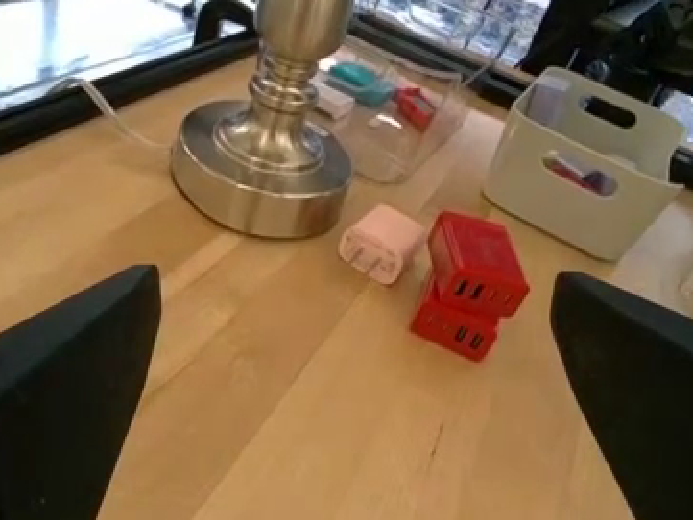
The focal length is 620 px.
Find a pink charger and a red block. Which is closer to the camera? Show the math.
Pink charger: pixel (381, 240), depth ≈ 39.4 cm
Red block: pixel (484, 286), depth ≈ 34.3 cm
Depths: 34.3 < 39.4
Closer: red block
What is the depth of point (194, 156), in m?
0.406
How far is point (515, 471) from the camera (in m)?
0.307
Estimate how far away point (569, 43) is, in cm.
107.9
